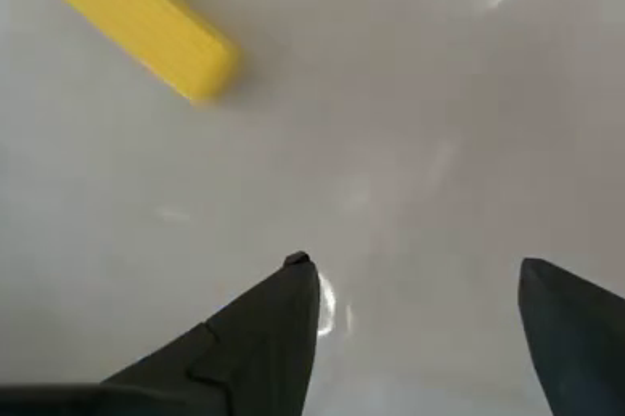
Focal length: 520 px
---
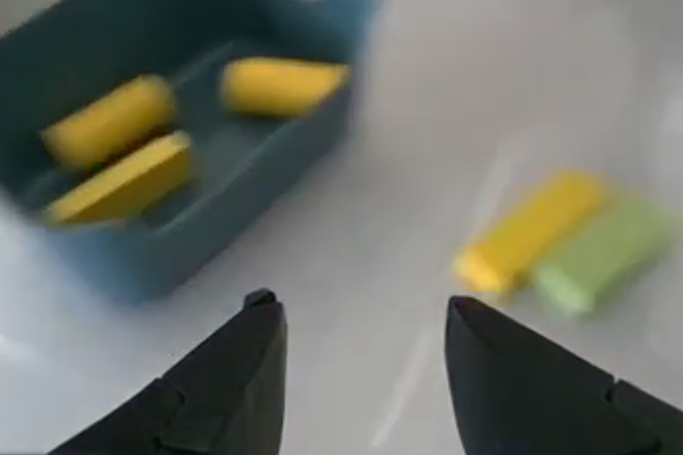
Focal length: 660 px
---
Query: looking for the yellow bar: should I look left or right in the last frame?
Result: right
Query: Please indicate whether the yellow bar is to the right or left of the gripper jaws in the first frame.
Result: left
